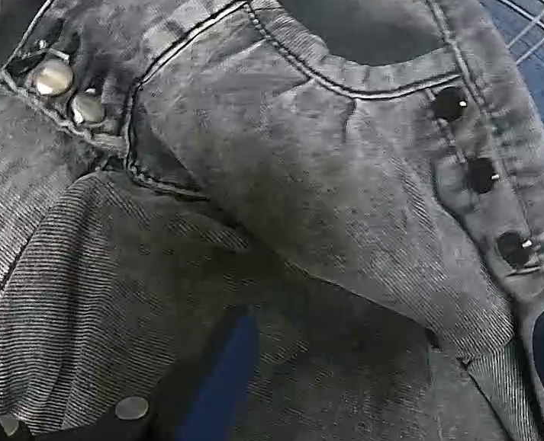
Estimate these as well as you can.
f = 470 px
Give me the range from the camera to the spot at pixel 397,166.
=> 0.169 meters.
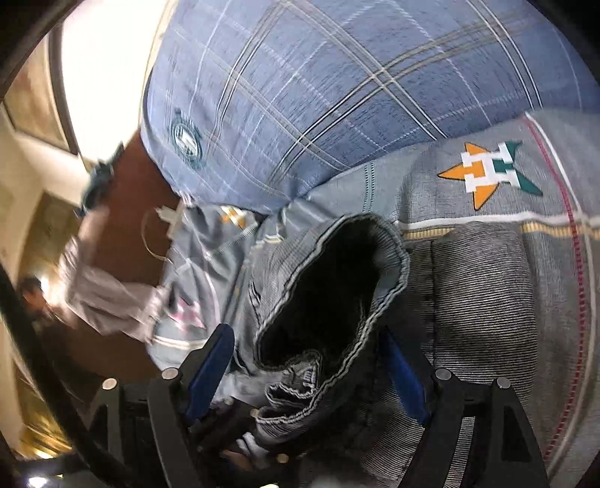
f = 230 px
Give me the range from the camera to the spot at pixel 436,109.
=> 0.191 meters.
